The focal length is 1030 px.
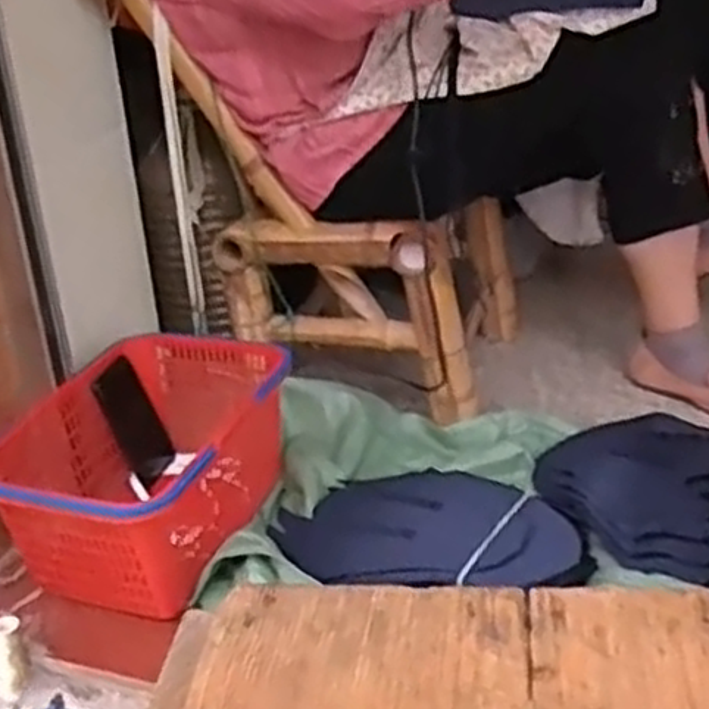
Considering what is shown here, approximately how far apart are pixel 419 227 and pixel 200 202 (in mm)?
418

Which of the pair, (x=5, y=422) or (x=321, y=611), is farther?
(x=5, y=422)

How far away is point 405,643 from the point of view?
45.7 cm

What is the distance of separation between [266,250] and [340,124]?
0.19 meters

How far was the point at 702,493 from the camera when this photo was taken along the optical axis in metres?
1.02

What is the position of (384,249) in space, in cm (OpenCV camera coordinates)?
(3.4, -12.4, 121.9)

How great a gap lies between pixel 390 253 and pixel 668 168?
13.31 inches

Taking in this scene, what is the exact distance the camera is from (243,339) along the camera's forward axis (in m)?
1.31

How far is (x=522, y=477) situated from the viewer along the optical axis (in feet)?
3.99

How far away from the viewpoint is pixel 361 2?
3.401 ft

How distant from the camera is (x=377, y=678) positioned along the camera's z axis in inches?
17.44

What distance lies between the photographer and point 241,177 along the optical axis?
1.29m

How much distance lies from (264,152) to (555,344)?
1.902 feet

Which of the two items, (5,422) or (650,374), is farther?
(650,374)

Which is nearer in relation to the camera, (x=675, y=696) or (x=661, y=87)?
(x=675, y=696)

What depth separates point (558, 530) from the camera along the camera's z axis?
1.02 m

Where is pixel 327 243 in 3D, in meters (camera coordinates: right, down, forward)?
(-0.034, -0.133, 1.233)

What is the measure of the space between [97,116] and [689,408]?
0.83m

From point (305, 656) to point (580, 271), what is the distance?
1.61 metres

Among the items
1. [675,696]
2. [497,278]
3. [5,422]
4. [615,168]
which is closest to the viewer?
[675,696]

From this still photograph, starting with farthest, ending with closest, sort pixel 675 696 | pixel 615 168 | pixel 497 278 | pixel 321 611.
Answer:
pixel 497 278, pixel 615 168, pixel 321 611, pixel 675 696

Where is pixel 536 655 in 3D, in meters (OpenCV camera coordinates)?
(0.076, 0.127, 0.442)

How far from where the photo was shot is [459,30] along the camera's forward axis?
3.861 feet
